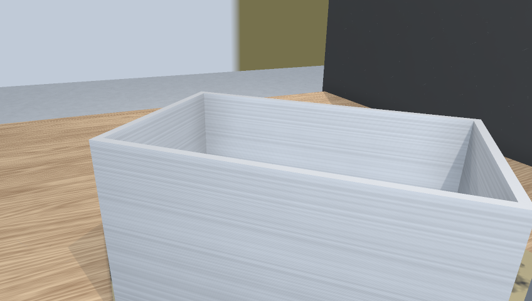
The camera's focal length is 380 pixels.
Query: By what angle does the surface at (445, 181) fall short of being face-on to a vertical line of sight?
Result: 90 degrees
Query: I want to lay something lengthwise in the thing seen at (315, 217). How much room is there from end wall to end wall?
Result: 24.8 cm
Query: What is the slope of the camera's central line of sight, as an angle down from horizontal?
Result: 22 degrees
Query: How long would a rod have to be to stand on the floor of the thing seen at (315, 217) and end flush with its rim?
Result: 15.6 cm
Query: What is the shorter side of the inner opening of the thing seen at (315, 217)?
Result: 14.6 cm
